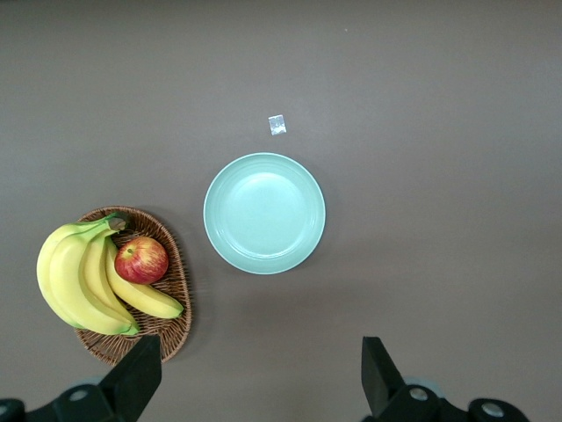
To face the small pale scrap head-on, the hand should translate 0.1 inches to the right and 6.8 inches up.
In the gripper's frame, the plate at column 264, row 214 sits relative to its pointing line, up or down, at 1.1 inches up.
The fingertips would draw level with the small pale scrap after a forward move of 16.3 inches.
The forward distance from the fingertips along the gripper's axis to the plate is 16.1 inches.
